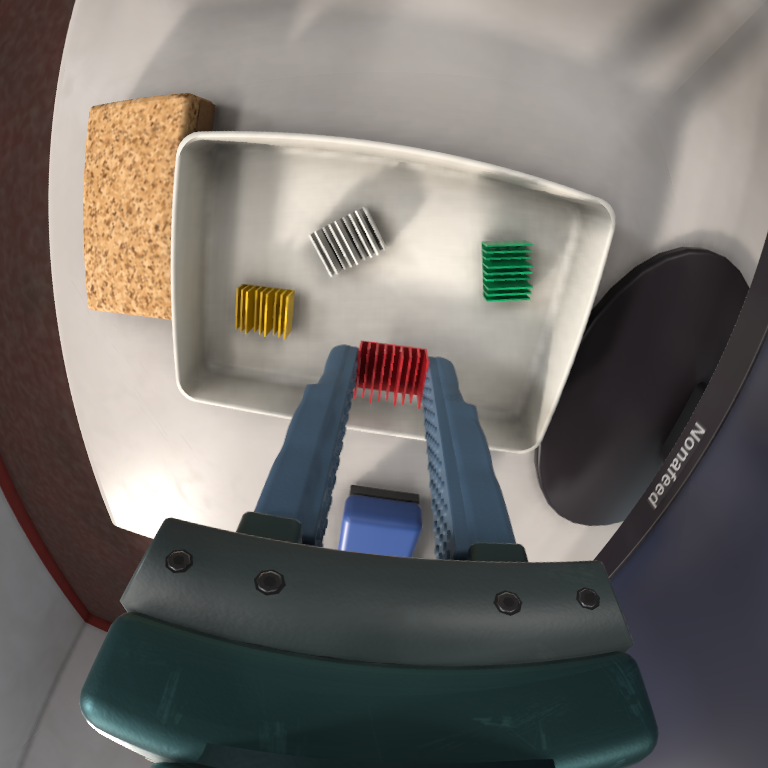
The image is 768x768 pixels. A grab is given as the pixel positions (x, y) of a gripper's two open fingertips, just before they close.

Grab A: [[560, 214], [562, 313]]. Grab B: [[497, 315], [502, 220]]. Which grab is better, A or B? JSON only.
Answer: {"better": "B", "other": "misses"}

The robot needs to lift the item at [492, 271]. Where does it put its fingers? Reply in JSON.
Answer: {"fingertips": [[467, 304], [544, 236]]}

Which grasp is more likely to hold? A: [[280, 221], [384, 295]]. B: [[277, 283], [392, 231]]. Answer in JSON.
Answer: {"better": "A", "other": "blocked"}

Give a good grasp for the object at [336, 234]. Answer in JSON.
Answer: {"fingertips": [[327, 198], [370, 281]]}

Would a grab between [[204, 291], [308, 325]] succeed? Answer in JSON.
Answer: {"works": false, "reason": "blocked"}

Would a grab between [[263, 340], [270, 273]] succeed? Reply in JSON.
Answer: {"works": true}

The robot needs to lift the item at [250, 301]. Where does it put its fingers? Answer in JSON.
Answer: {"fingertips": [[264, 349], [269, 264]]}

